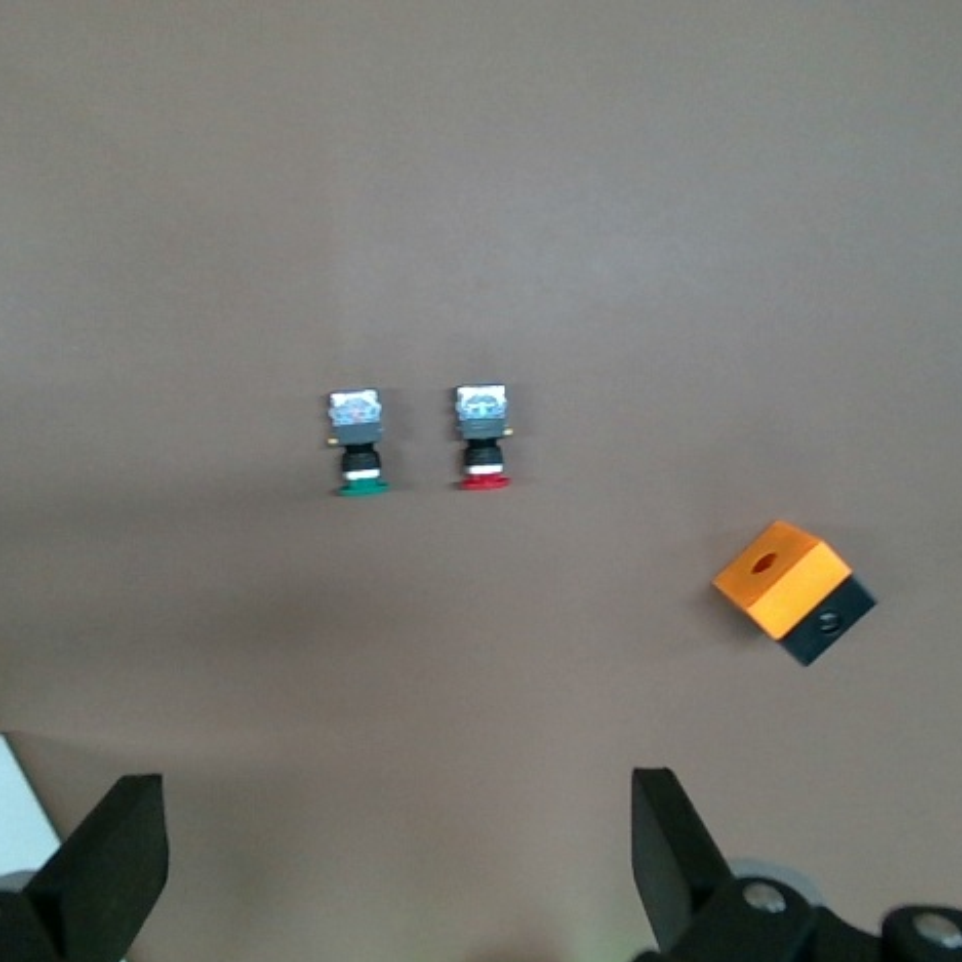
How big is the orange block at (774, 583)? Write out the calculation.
Physical span ≈ 7.3 cm
Edge pixels: (745, 611), (821, 540)
Span in the image = sqrt((821 - 745)^2 + (611 - 540)^2) = 104 px
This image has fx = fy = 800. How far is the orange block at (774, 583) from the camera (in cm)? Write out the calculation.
Depth = focal length * physical span / span in the image = 800 * 7.3 / 104 = 56.2 cm
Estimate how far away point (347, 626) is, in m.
0.63
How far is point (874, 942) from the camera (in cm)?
10.2
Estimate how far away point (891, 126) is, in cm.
57.5
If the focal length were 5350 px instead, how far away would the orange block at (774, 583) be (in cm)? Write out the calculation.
Depth = focal length * physical span / span in the image = 5350 * 7.3 / 104 = 375.5 cm
